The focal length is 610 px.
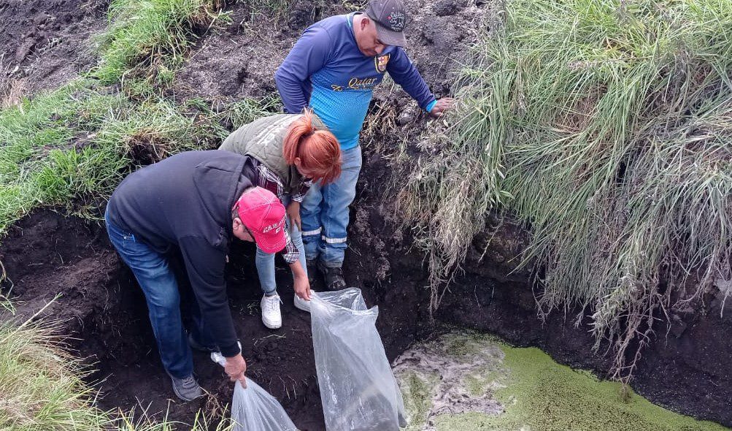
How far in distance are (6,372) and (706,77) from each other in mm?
3579

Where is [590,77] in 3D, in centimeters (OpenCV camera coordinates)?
(120, -74, 327)

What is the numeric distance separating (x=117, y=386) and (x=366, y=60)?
6.85 ft

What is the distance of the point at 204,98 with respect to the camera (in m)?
3.90

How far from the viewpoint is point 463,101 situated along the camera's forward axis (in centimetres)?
356

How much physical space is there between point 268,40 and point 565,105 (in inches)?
82.1

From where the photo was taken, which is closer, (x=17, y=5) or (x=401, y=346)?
(x=401, y=346)

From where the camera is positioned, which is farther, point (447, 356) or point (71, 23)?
point (71, 23)

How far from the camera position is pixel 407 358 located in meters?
3.74

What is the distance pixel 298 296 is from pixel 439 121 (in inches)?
53.6

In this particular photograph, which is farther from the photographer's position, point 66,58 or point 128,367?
point 66,58

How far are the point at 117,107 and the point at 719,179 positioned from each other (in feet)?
11.1

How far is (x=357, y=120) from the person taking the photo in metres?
3.24

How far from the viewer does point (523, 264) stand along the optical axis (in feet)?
11.5

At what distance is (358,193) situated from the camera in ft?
12.3

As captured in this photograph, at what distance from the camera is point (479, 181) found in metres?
3.46

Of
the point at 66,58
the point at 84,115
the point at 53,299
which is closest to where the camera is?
the point at 53,299

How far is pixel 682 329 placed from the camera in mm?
3203

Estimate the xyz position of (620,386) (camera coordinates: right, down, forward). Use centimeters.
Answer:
(143, 96, 343)

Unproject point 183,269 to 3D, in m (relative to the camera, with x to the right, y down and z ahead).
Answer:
(-0.95, 0.28, 3.17)

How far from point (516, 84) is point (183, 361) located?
2.32 metres

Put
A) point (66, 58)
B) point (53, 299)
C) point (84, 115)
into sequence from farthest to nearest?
point (66, 58), point (84, 115), point (53, 299)

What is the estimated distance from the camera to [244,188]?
2.40 m
